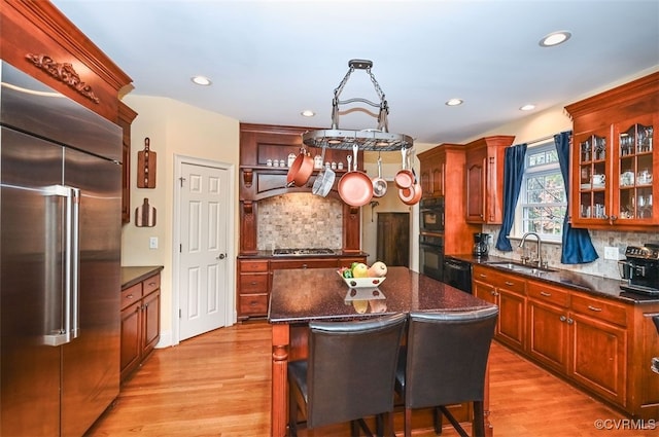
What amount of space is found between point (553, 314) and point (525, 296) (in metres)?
0.32

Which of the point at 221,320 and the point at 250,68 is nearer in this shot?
the point at 250,68

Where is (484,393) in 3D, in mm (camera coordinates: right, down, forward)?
(883, 998, 1872)

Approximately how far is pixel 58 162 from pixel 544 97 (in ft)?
12.8

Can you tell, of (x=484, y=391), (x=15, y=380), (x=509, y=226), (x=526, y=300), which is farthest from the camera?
(x=509, y=226)

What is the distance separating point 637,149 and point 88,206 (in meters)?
3.78

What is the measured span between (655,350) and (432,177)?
3104 mm

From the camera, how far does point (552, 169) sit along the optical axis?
3.67 metres

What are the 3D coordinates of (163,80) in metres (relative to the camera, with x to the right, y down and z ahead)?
(-1.51, -1.25, 2.98)

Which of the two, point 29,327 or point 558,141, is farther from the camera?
point 558,141

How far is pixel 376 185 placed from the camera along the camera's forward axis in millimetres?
2707

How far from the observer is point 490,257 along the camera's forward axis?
4344 mm

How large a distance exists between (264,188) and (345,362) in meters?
3.31

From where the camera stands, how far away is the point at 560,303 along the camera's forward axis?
2.74m

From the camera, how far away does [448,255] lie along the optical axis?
4.43 metres

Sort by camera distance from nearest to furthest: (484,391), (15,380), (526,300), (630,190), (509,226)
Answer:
1. (15,380)
2. (484,391)
3. (630,190)
4. (526,300)
5. (509,226)

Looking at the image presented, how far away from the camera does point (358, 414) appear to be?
1.57 metres

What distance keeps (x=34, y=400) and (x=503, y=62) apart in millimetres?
3507

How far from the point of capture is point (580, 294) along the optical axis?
2.56 meters

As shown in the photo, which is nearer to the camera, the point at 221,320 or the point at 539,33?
the point at 539,33

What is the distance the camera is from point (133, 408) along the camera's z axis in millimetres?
2354

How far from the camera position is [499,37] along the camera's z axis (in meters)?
2.16

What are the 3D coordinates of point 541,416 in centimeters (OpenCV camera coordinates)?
(147, 138, 229)
